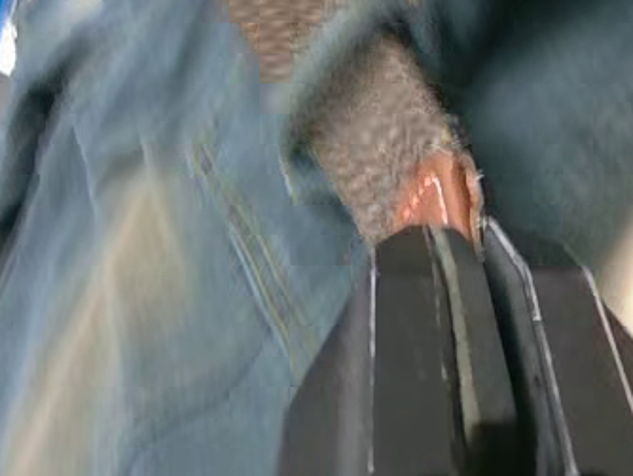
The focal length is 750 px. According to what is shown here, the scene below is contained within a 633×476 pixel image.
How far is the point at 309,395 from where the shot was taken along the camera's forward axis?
64 millimetres

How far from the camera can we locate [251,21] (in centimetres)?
16.4

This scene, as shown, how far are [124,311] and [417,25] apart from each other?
157 millimetres

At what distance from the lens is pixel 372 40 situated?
0.406 feet

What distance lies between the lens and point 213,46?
262mm

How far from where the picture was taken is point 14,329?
0.338 metres

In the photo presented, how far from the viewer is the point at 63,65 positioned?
34.6 cm

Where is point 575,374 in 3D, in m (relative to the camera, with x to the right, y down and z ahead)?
(0.021, 0.011, 0.060)

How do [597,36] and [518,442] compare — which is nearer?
[518,442]

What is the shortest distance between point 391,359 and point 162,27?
0.263 m

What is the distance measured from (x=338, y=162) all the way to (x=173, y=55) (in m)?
0.175

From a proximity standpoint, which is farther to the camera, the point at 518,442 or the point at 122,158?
the point at 122,158

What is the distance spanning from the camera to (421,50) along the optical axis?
118 mm

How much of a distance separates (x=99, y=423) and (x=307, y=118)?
137 millimetres

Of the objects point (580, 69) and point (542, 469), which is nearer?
point (542, 469)

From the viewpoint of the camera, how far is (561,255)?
0.238 feet

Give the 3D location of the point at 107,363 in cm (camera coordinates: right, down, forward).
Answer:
(-6.5, 3.9, 24.2)

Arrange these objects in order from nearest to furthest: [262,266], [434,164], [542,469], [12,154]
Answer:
[542,469] < [434,164] < [262,266] < [12,154]

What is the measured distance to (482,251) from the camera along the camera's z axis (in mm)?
81

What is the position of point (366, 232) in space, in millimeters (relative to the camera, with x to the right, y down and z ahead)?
(8, -1, 115)

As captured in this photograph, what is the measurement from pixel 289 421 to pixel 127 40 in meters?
0.282

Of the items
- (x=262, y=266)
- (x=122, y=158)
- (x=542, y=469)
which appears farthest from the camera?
(x=122, y=158)
